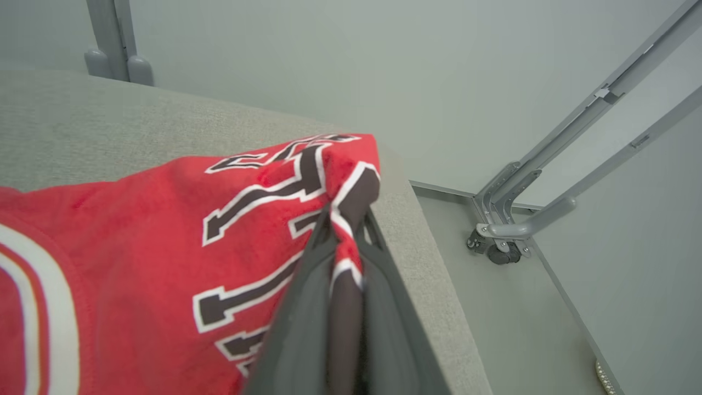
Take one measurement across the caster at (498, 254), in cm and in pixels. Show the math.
True size ≈ 9.2 cm
Endpoints: (487, 256), (519, 251)
Apparent size = √((519 − 487)² + (256 − 251)²) = 32 px
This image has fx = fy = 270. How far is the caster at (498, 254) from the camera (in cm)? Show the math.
Depth = focal length × true size / apparent size = 270 × 9.2 / 32 = 77.6 cm
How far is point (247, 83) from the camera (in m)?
0.560
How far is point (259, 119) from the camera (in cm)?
30.9
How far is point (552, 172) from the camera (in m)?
0.851
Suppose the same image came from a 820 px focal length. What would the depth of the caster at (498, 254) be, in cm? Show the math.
Depth = focal length × true size / apparent size = 820 × 9.2 / 32 = 235.7 cm
